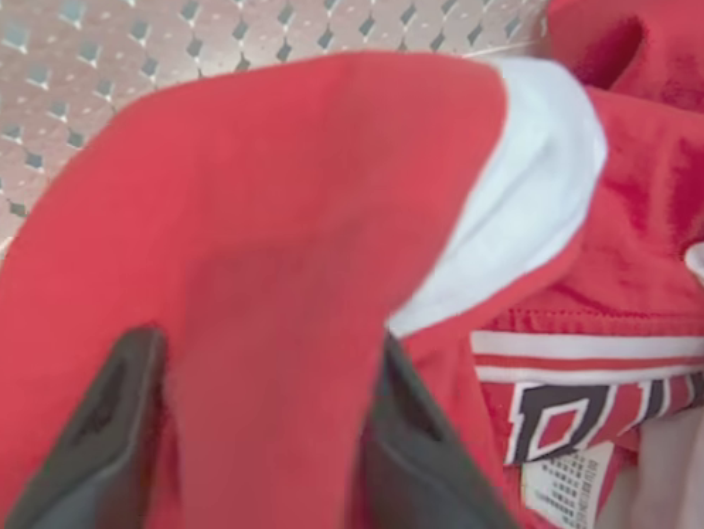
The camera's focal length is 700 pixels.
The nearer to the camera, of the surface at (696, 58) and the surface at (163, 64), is the surface at (163, 64).
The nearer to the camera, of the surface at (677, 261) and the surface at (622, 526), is the surface at (677, 261).
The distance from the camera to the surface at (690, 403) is 7.3 in.
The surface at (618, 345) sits 7.0 in from the camera.
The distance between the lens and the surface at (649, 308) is 6.8 in.
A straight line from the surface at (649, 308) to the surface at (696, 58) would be 2.6 in long.
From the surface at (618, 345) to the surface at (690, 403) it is 1.1 in.
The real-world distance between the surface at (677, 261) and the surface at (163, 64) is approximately 5.0 in.
